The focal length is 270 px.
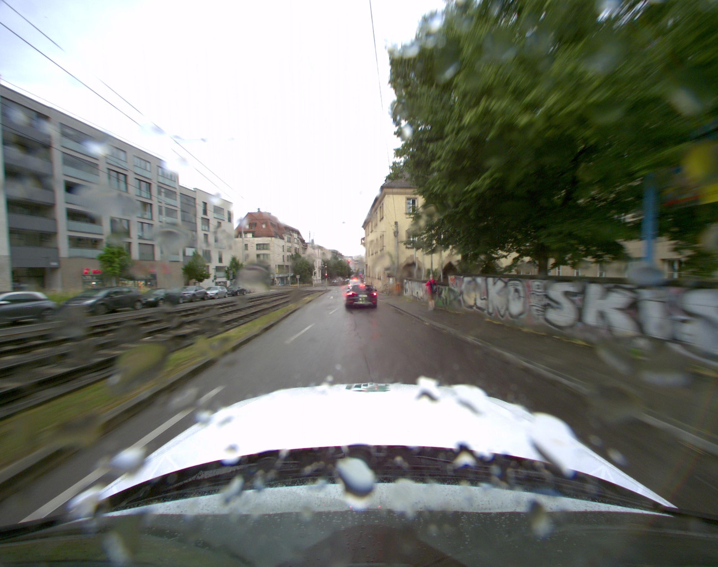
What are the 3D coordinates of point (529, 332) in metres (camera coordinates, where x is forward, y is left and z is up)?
(7.45, -4.59, -1.37)

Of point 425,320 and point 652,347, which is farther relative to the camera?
point 425,320

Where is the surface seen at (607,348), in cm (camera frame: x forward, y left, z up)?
(531, -481, -130)

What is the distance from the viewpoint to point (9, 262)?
79.1 feet

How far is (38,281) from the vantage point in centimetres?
2830

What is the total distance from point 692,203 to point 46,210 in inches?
1795

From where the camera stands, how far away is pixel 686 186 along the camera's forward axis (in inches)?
205

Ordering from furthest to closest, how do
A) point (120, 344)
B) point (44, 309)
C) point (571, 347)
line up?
point (44, 309) → point (120, 344) → point (571, 347)

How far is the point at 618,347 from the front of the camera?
514cm

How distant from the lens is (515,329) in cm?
791

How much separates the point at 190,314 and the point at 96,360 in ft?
26.9

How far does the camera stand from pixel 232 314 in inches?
566

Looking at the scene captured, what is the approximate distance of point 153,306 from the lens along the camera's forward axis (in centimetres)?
2008

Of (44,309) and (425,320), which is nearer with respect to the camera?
(425,320)

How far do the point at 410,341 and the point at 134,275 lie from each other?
31378 millimetres

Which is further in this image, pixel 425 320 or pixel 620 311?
pixel 425 320

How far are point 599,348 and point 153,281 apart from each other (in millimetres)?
47962

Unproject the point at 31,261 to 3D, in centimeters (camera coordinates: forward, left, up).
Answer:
(2570, 3178, 195)

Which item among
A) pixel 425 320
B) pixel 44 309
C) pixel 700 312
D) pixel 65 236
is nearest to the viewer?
pixel 700 312

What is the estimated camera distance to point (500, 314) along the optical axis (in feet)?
29.2

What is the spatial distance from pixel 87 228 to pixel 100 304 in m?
22.9

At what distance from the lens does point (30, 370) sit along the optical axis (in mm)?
5013

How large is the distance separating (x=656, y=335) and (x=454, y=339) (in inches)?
155
